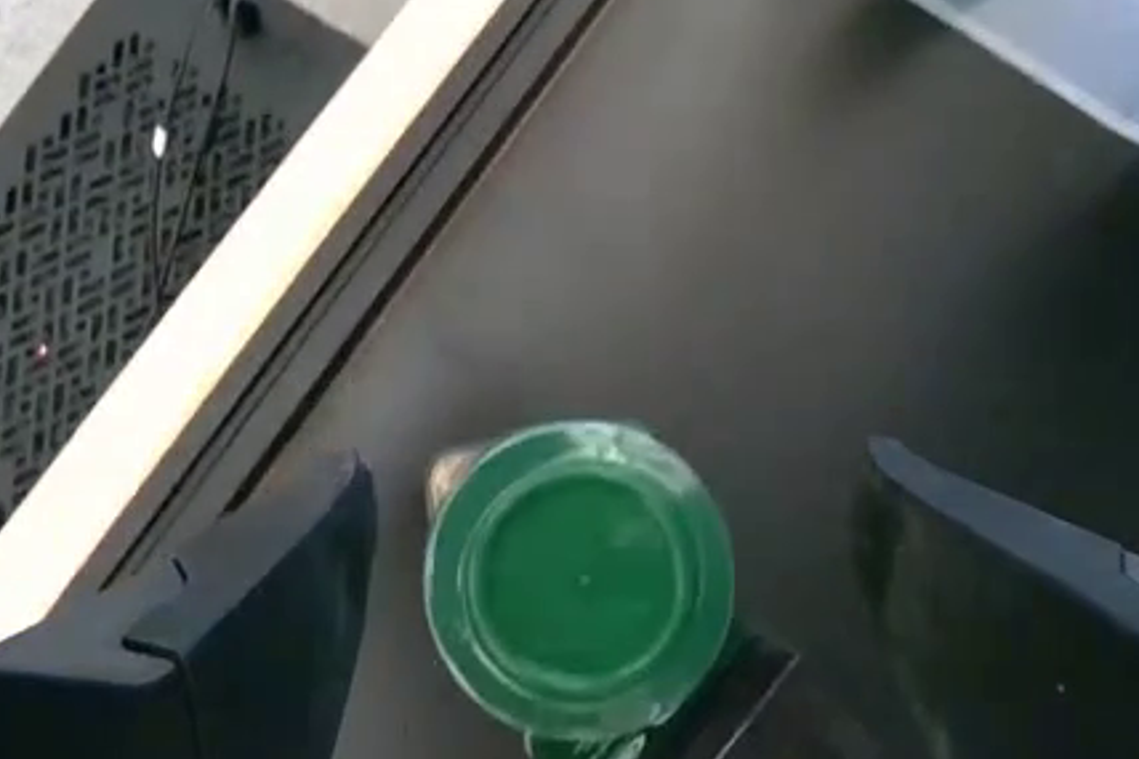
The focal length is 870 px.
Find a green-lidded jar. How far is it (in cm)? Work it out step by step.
Location: (578, 547)
Endpoints: (578, 422), (578, 739)
Size in pixels = 739 - 422 = 317 px
Physical size: about 4.4 cm
Depth = focal length * physical size / size in pixels = 870 * 4.4 / 317 = 12.1 cm
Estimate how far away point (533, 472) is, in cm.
12.2
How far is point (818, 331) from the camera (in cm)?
24.7
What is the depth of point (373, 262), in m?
0.222
